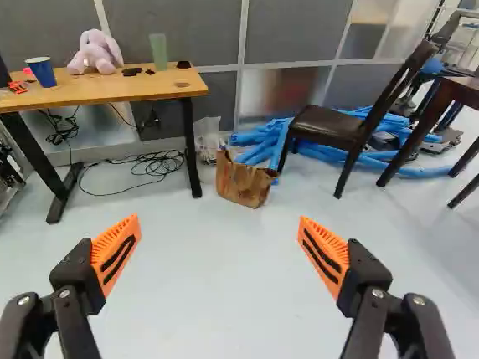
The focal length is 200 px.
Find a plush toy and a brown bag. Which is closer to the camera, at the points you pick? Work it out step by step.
Plush toy: pixel (100, 52), depth: about 104.4 cm
Brown bag: pixel (243, 184), depth: about 121.9 cm
Compare the depths: 104.4 < 121.9
Closer to the camera: plush toy
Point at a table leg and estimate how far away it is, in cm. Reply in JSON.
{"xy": [197, 179], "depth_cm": 139.6}
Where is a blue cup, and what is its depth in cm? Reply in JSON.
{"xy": [40, 66], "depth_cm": 83.0}
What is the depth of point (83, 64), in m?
1.014
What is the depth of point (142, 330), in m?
0.787
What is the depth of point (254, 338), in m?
0.779
